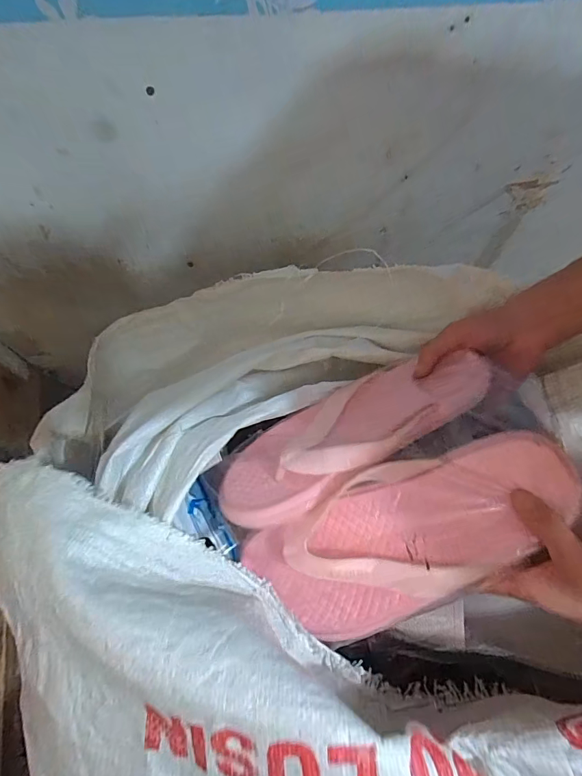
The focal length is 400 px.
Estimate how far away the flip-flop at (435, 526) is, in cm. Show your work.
Edges: (279, 598), (563, 451)
Actual span ~ 23.6 cm
Span in pixels = sqrt((563 - 279)**2 + (598 - 451)**2) = 320 px
Distance from the camera = focal length * actual span / span in pixels = 400 * 23.6 / 320 = 29.5 cm
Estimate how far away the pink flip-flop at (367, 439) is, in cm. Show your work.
Edges: (223, 516), (478, 355)
Actual span ~ 27.3 cm
Span in pixels = sqrt((478 - 223)**2 + (516 - 355)**2) = 302 px
Distance from the camera = focal length * actual span / span in pixels = 400 * 27.3 / 302 = 36.2 cm
